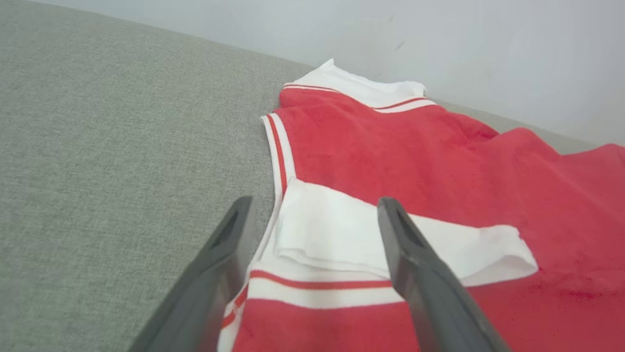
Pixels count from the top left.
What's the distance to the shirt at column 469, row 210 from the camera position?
Looks like 223 mm.
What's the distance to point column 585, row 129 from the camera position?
Looks like 662 mm.
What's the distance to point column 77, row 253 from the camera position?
Looks like 133 mm.
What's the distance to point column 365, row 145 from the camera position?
Looks like 236 mm.
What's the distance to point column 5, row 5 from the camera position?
Looks like 286 mm.
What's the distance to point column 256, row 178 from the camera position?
Looks like 193 mm.
